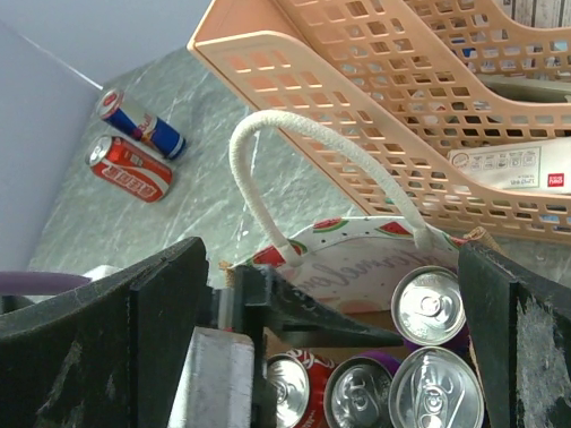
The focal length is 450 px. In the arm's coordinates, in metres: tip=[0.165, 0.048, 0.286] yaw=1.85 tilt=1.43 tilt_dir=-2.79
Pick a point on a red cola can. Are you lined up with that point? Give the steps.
Red cola can: pixel (299, 374)
Spot straight below the gripper: (508, 364)
Error right in the picture: about -0.125 m
Error up in the picture: about -0.013 m
Picture right, in the arm's axes = (cos(yaw), sin(yaw)) = (cos(1.85), sin(1.85)) = (-0.276, 0.961)
Picture up, in the arm's axes = (-sin(yaw), cos(yaw)) = (-0.961, -0.276)
Move = error right * picture right + error up * picture up = -0.125 * (-0.276, 0.961) + (-0.013) * (-0.961, -0.276) = (0.047, -0.117) m
New position = tip + move = (0.165, 0.048) + (0.047, -0.117) = (0.212, -0.069) m
Distance to move = sqrt(0.047^2 + (-0.117)^2) = 0.126 m
Lined up (within 0.02 m)? 0.126 >= 0.02, so no
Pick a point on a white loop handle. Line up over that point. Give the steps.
White loop handle: pixel (276, 119)
Spot straight below the gripper: (508, 364)
Error right in the picture: about -0.062 m
Error up in the picture: about 0.102 m
Picture right, in the arm's axes = (cos(yaw), sin(yaw)) = (cos(1.85), sin(1.85)) = (-0.276, 0.961)
Picture up, in the arm's axes = (-sin(yaw), cos(yaw)) = (-0.961, -0.276)
Move = error right * picture right + error up * picture up = -0.062 * (-0.276, 0.961) + 0.102 * (-0.961, -0.276) = (-0.081, -0.088) m
New position = tip + move = (0.165, 0.048) + (-0.081, -0.088) = (0.084, -0.040) m
Distance to move = sqrt((-0.081)^2 + (-0.088)^2) = 0.120 m
Lined up already (within 0.02 m)? 0.120 >= 0.02, so no
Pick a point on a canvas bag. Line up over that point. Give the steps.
Canvas bag: pixel (348, 260)
Spot straight below the gripper: (508, 364)
Error right in the picture: about -0.101 m
Error up in the picture: about 0.079 m
Picture right, in the arm's axes = (cos(yaw), sin(yaw)) = (cos(1.85), sin(1.85)) = (-0.276, 0.961)
Picture up, in the arm's axes = (-sin(yaw), cos(yaw)) = (-0.961, -0.276)
Move = error right * picture right + error up * picture up = -0.101 * (-0.276, 0.961) + 0.079 * (-0.961, -0.276) = (-0.048, -0.119) m
New position = tip + move = (0.165, 0.048) + (-0.048, -0.119) = (0.117, -0.071) m
Distance to move = sqrt((-0.048)^2 + (-0.119)^2) = 0.128 m
Lined up already (within 0.02 m)? 0.128 >= 0.02, so no
